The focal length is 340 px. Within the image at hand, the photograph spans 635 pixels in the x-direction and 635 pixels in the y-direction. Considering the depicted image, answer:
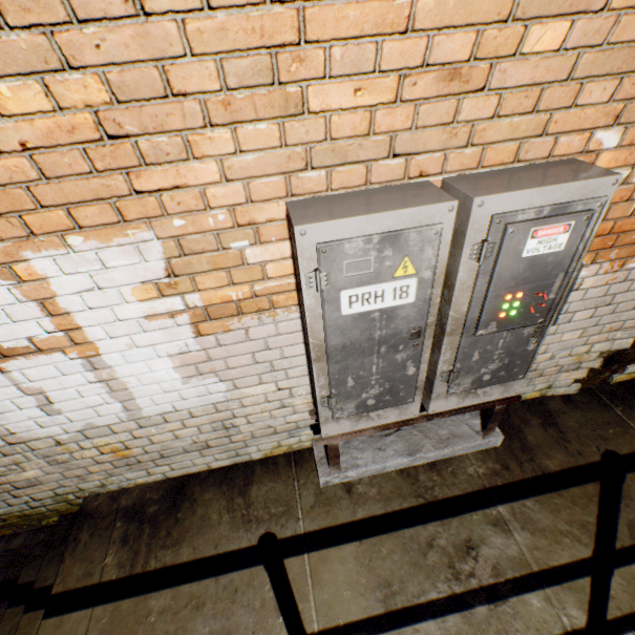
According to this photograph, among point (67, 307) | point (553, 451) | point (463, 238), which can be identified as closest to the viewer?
point (463, 238)

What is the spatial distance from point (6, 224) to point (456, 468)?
275 cm

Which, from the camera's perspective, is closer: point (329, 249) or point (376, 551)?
point (329, 249)

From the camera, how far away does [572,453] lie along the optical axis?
2.38m

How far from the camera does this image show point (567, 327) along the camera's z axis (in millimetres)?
2250

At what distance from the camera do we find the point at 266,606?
188 centimetres

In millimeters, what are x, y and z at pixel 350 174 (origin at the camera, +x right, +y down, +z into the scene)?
(125, -546, 1278)

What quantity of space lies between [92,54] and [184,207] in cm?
48

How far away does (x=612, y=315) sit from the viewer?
2.26 meters

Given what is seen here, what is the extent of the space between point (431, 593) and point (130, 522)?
6.35 feet

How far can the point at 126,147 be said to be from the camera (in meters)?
1.06

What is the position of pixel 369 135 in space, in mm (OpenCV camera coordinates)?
(187, -644, 1186)

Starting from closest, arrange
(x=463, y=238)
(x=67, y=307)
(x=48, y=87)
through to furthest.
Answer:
1. (x=48, y=87)
2. (x=463, y=238)
3. (x=67, y=307)

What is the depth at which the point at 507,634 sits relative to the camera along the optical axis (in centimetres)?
172

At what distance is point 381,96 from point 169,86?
0.65m

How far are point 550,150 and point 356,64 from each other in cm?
92

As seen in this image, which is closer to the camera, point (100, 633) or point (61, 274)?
point (61, 274)

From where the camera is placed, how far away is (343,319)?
55.0 inches

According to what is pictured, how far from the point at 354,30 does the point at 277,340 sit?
1.32 meters

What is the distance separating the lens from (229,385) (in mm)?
1976

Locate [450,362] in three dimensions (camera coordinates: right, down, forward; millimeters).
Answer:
(690, 232, 1741)

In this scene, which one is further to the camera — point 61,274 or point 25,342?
point 25,342

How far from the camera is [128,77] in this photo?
0.92m
